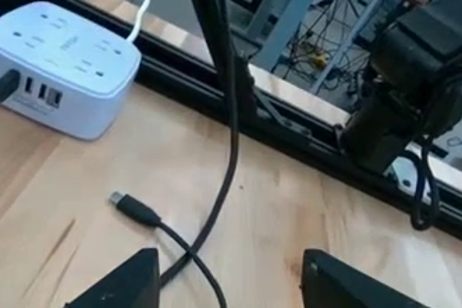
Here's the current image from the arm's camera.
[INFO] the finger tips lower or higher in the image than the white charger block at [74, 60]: Lower
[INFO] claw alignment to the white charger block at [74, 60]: Left by 9 centimetres / up by 3 centimetres
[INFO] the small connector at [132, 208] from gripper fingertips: 18 centimetres
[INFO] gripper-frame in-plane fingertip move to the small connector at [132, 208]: Left by 5 centimetres / down by 5 centimetres
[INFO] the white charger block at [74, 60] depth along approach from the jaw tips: 23 centimetres
